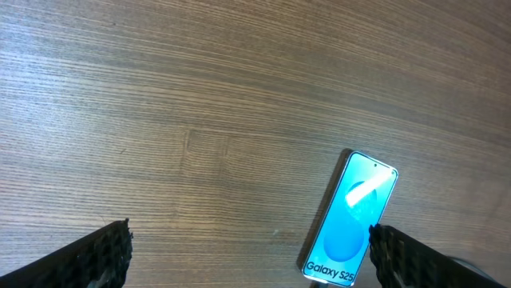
Along the tool axis, the phone sits beyond the tool tip by 17.1cm.
The lateral move that lines the hand up with the phone is 12.5cm to the right.
